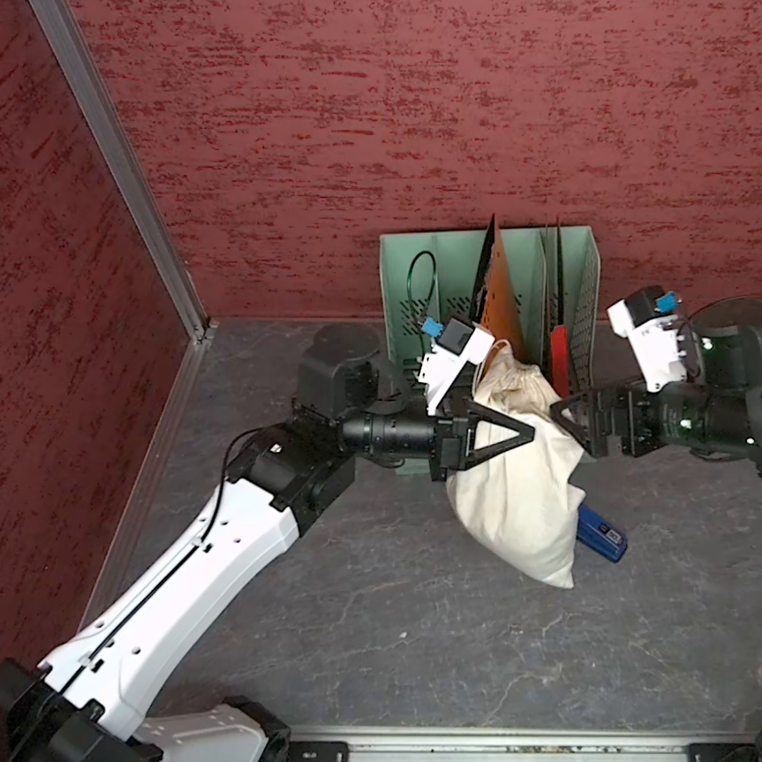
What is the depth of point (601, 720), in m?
0.803
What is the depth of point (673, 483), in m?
1.019
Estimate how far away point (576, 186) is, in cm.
103.3
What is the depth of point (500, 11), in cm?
82.9
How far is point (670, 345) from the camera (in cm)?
57.4
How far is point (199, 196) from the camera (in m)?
1.056
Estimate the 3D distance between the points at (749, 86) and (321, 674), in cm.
99.7
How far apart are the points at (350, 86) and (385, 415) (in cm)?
56.5
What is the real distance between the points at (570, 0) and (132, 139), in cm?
67.8
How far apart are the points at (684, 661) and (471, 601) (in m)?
0.294
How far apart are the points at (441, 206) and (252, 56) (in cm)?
34.9
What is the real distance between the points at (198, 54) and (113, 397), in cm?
52.6
